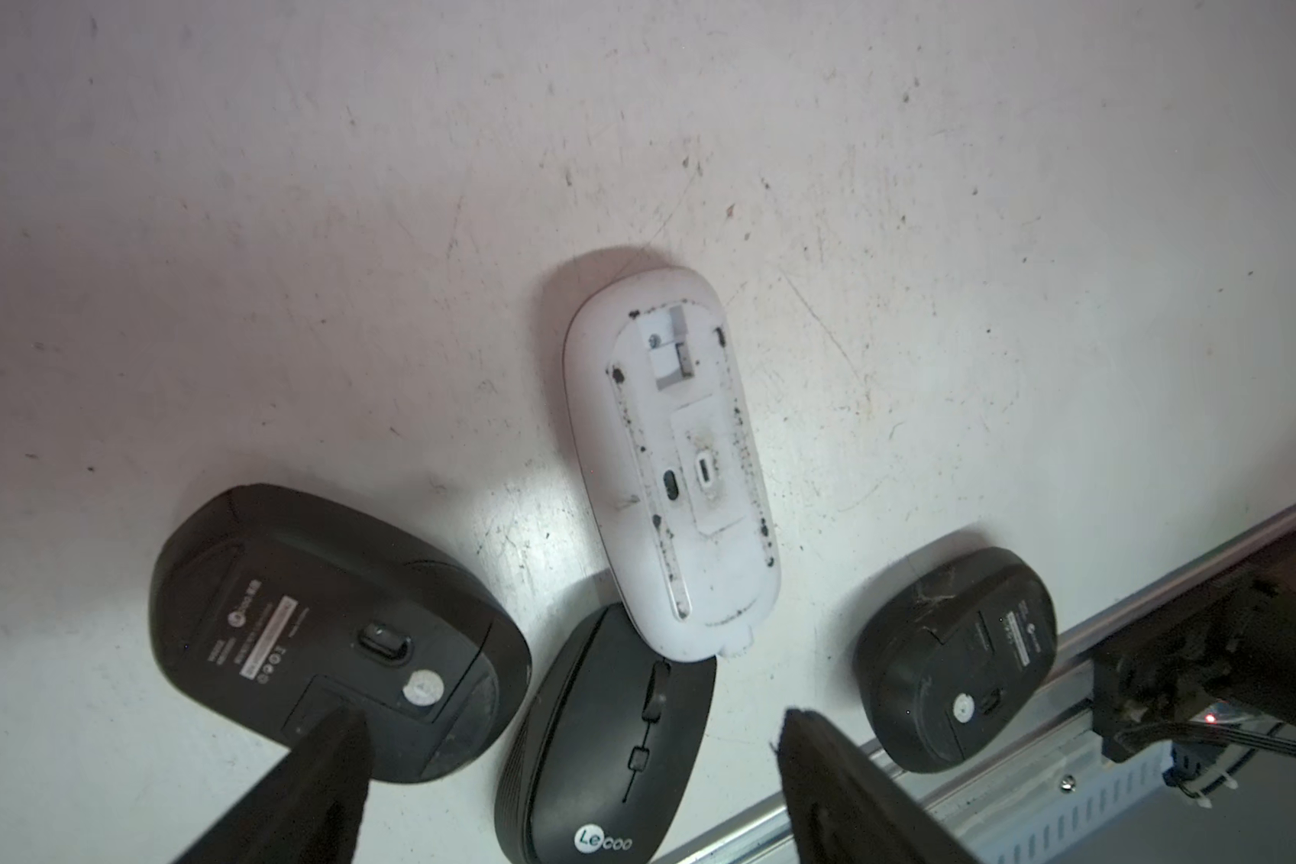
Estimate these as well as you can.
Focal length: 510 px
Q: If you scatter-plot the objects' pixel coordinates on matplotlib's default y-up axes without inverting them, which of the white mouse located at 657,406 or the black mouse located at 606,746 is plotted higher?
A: the black mouse
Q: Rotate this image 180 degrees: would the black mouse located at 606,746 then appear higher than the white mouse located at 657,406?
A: yes
